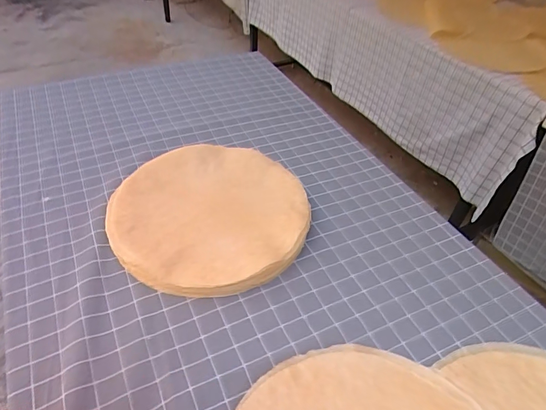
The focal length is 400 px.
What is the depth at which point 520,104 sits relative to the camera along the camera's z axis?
1.290 m

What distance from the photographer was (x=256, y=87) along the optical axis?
1.175 m

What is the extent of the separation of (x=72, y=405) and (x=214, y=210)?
14.35 inches

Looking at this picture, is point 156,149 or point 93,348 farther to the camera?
point 156,149

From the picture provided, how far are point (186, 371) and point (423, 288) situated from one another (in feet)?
1.364

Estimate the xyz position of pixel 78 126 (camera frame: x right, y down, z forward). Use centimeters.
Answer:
(-48.2, -19.5, 98.6)

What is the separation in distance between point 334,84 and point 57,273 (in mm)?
1757

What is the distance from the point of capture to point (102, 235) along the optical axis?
0.725 m

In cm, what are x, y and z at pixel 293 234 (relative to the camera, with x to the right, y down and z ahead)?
(3.6, 5.2, 71.5)

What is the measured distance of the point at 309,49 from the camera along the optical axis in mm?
2161

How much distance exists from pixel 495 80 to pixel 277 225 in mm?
1085

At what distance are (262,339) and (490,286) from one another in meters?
0.423

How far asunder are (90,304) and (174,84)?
0.706 meters

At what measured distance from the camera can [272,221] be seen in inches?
29.06

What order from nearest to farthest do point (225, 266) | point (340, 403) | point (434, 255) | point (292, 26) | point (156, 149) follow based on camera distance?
point (340, 403) → point (225, 266) → point (434, 255) → point (156, 149) → point (292, 26)

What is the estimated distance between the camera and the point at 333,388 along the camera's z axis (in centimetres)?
53.8

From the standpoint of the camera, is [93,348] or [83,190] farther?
[83,190]

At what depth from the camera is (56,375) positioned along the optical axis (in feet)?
1.791

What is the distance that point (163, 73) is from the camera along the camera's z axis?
3.868ft

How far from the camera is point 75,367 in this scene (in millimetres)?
551

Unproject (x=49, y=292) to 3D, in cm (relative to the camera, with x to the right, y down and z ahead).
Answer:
(-36.0, 14.0, 64.1)

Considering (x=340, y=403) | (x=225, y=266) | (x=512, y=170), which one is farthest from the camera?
(x=512, y=170)

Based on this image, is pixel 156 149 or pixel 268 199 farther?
pixel 156 149
